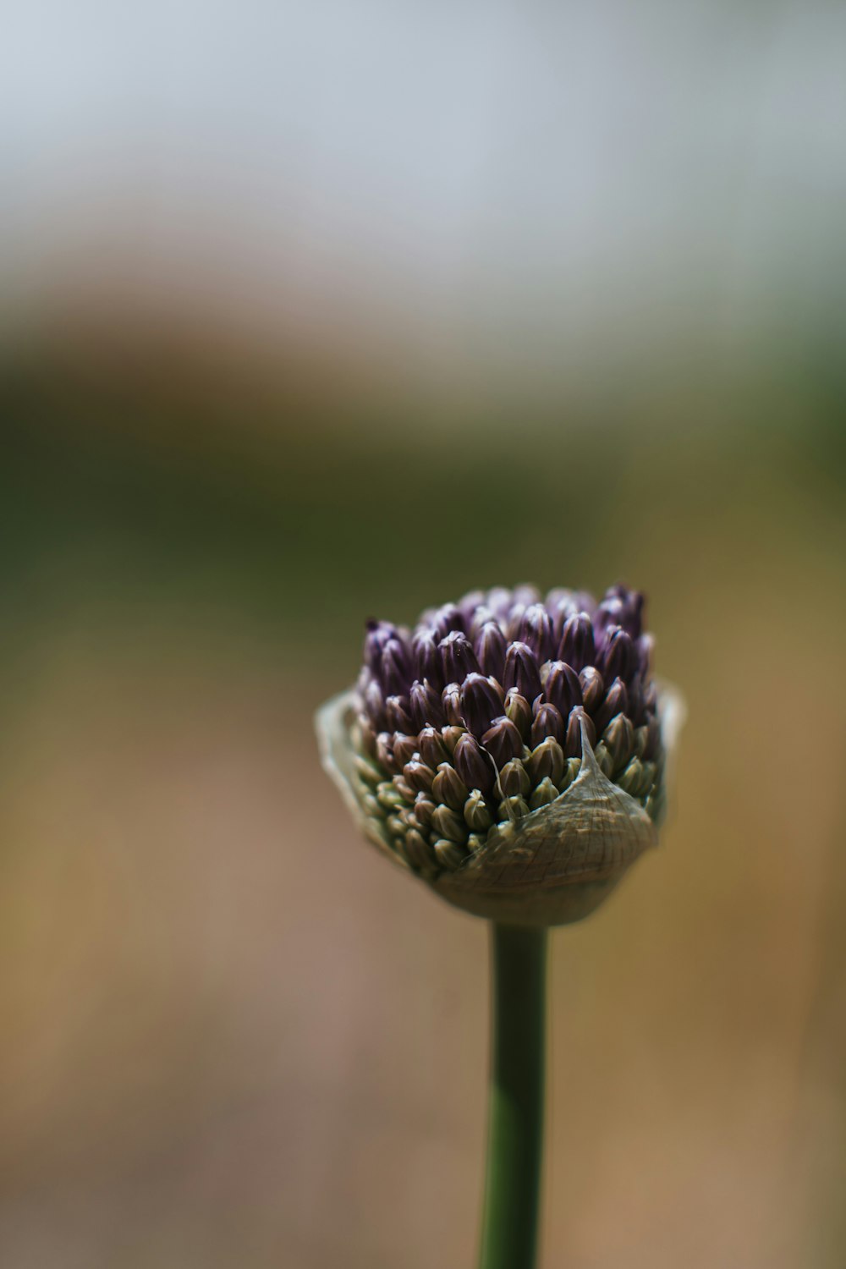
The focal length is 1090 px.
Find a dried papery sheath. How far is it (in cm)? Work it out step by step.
Location: (510, 749)
Edge pixels: (325, 764), (675, 733)
Apparent span = sqrt((675 - 325)**2 + (764 - 733)**2) = 351 px
True span ~ 4.0 cm
Depth = focal length * true span / apparent span = 1090 * 4.0 / 351 = 12.4 cm
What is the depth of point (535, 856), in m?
0.120
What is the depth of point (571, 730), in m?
0.119
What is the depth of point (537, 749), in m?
0.119
